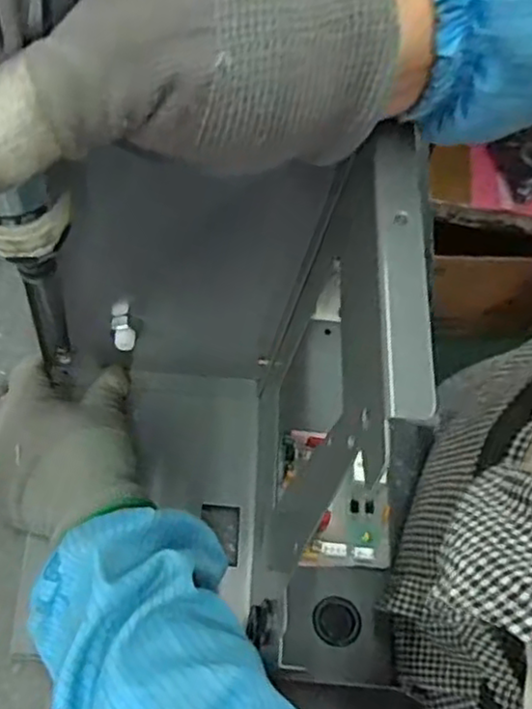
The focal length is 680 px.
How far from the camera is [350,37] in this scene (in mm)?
197

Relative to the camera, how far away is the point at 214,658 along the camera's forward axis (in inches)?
11.45

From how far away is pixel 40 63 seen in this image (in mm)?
177

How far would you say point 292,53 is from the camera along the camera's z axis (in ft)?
0.624

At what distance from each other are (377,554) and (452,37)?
30.2cm

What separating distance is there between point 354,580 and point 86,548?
191 mm

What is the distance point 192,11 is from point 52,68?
3.7 cm

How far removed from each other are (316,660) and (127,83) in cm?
34.0

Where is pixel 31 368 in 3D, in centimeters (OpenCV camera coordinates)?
(-14.8, 1.0, 41.2)

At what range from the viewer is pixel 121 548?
0.308 m

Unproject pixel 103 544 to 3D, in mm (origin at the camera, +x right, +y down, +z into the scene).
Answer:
(-78, 91, 306)

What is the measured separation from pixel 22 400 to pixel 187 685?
0.196m

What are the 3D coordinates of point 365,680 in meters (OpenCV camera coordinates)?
(0.059, 0.197, 0.392)

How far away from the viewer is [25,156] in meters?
0.184

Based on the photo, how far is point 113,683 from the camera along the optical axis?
0.906 ft

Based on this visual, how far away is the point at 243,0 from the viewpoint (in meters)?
0.182

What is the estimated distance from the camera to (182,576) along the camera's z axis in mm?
308
